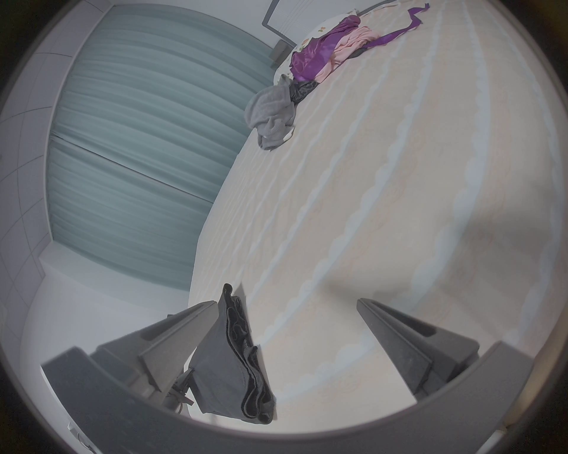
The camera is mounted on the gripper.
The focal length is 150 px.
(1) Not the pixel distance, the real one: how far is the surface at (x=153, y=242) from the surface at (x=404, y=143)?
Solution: 224.1 centimetres
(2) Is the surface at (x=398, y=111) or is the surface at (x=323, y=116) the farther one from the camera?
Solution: The surface at (x=323, y=116)
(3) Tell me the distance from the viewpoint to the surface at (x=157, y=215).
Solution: 141.3 centimetres
